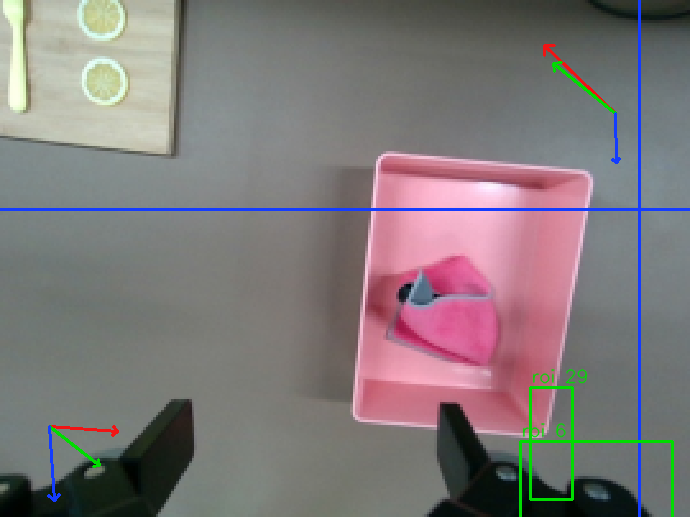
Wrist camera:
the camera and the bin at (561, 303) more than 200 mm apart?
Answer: yes
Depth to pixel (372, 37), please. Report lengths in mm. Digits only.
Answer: 529
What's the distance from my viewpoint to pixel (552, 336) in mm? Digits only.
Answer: 512
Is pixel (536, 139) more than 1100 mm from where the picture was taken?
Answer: no
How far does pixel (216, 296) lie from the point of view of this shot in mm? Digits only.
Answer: 586
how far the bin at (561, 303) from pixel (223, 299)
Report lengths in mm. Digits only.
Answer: 440
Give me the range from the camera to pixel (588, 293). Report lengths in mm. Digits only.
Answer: 574
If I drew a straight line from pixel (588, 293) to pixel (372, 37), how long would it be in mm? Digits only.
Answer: 450
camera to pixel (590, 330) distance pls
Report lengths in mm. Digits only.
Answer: 583
